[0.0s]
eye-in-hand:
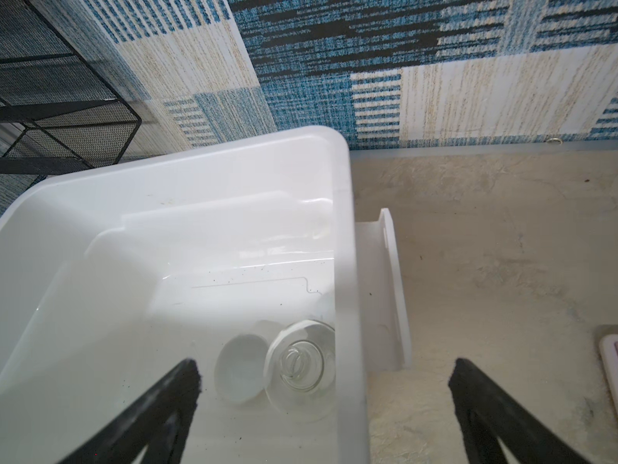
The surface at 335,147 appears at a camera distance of 191 mm.
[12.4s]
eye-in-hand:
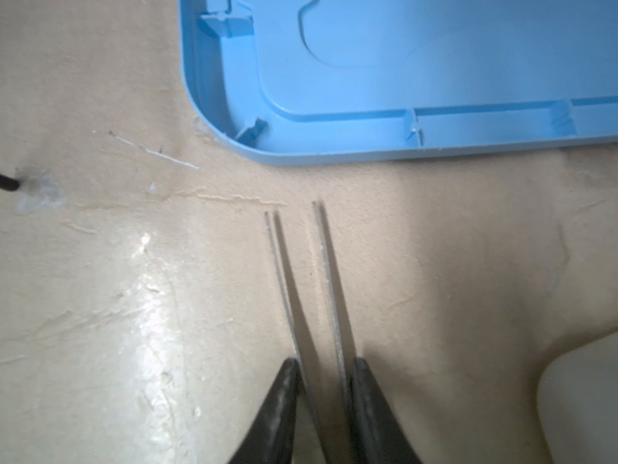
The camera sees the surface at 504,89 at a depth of 117 mm.
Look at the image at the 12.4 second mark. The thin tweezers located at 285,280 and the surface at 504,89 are 131 mm apart.
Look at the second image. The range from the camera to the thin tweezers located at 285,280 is 106 mm.
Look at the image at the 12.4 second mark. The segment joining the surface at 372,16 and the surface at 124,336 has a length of 166 mm.
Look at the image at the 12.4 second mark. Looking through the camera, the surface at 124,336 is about 102 mm away.
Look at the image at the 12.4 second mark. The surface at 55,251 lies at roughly 107 mm from the camera.
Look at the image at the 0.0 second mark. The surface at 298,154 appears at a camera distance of 220 mm.
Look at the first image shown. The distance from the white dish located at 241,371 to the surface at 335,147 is 230 mm.
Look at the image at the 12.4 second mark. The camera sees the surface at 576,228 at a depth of 112 mm.
